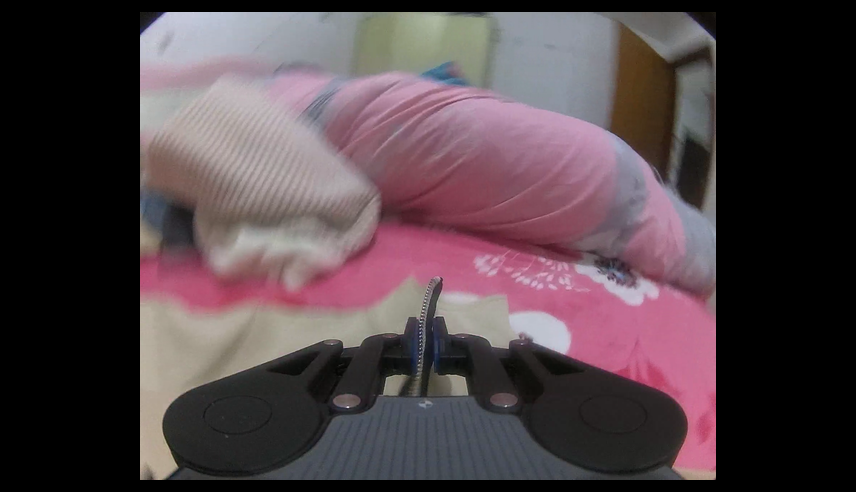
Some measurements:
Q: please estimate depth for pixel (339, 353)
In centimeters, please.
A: Somewhere near 8.7 cm.
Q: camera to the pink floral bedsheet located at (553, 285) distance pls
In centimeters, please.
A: 40.1 cm from the camera.
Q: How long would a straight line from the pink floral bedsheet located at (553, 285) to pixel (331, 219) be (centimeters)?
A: About 35.7 cm, straight-line.
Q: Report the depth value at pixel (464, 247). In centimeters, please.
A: Maybe 47.0 cm.
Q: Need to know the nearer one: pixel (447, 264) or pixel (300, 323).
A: Pixel (300, 323).
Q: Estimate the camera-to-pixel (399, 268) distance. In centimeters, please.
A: Around 39.9 cm.
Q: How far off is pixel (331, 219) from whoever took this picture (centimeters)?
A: About 37.2 cm from the camera.
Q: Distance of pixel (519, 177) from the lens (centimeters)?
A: It's about 41.0 cm away.
